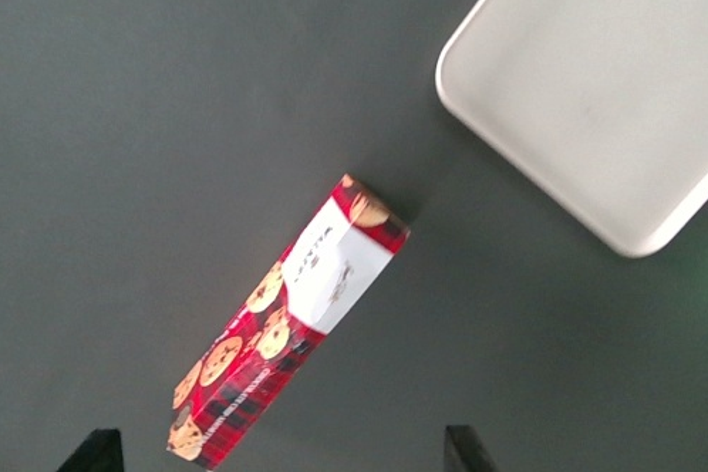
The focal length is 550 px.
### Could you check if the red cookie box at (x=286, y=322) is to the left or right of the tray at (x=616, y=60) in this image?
left

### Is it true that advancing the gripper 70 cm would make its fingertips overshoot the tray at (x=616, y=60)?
yes

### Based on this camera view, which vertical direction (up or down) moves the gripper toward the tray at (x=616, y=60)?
up

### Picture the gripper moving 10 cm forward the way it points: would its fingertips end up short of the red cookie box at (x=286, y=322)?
yes

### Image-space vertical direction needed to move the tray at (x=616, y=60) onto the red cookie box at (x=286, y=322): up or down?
down

